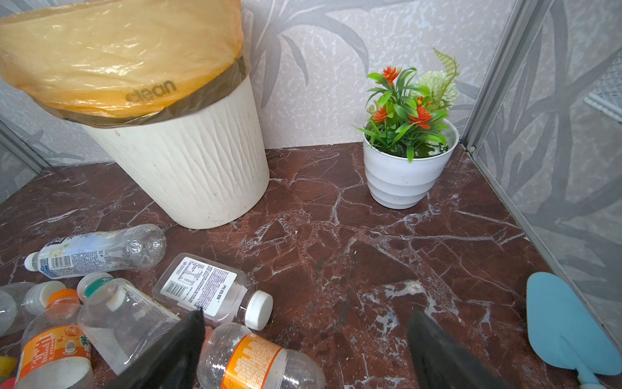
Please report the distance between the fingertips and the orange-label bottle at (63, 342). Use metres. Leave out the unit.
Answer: 0.34
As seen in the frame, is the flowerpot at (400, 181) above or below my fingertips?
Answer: Above.
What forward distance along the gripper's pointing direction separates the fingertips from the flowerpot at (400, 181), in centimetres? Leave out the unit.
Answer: 23
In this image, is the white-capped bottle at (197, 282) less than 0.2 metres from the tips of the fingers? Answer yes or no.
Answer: No.
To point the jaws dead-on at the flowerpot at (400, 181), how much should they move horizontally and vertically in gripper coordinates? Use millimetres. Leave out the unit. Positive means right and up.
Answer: 144, -37
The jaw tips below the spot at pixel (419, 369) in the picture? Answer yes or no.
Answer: No.
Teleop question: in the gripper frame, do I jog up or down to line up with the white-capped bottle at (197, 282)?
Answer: down
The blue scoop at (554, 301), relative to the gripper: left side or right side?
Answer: right
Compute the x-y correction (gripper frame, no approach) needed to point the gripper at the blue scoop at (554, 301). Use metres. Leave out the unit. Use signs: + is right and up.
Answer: 0.28, -0.12
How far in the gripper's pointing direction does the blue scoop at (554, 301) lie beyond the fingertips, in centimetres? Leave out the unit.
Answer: 10
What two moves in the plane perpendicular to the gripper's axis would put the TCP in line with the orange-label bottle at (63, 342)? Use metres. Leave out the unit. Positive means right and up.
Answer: -0.28, -0.17
